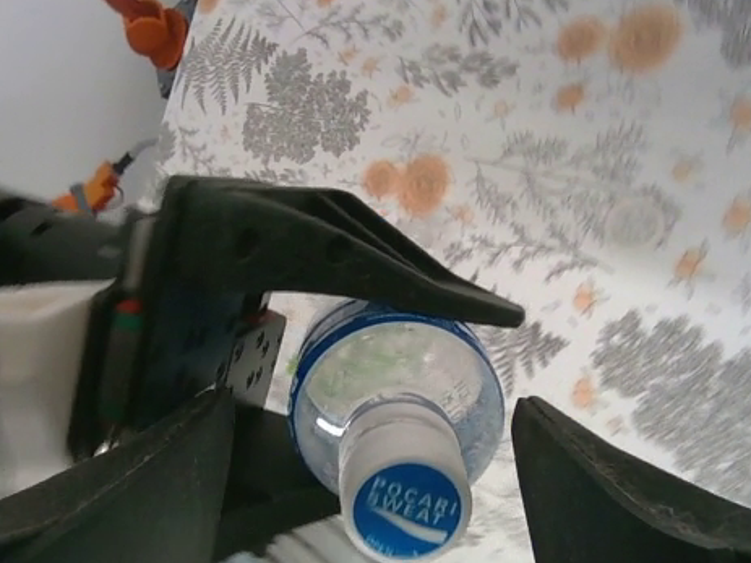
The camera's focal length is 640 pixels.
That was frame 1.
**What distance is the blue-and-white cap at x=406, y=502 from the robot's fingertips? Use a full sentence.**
The gap between the jaw tips and the blue-and-white cap at x=406, y=502 is about 0.9 inches.

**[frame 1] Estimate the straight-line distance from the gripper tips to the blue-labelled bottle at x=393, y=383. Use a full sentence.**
The distance from the fingertips to the blue-labelled bottle at x=393, y=383 is 1.0 inches.

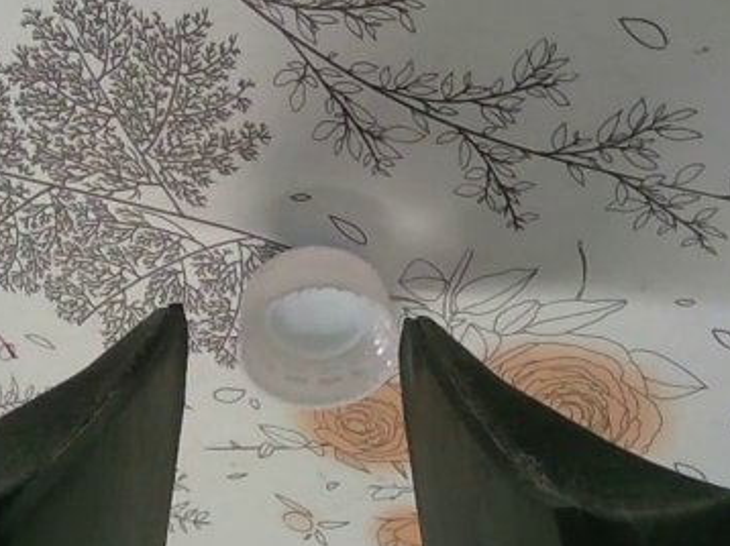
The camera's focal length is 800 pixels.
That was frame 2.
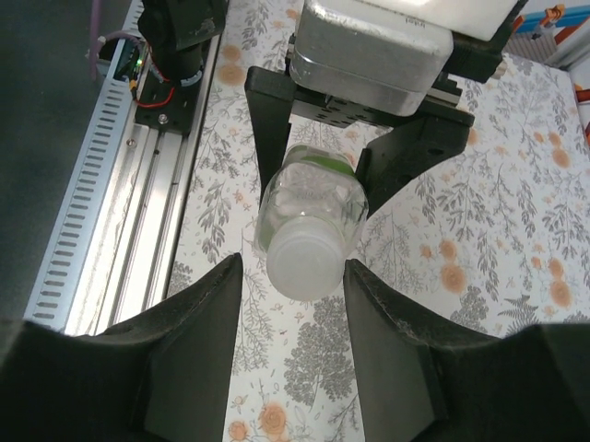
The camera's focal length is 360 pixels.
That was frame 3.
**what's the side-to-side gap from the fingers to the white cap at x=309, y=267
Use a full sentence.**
Lining my fingers up with the white cap at x=309, y=267 takes a sideways move of 0.3 inches right.

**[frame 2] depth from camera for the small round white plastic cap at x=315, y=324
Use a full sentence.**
The small round white plastic cap at x=315, y=324 has a depth from the camera of 6.0 inches.

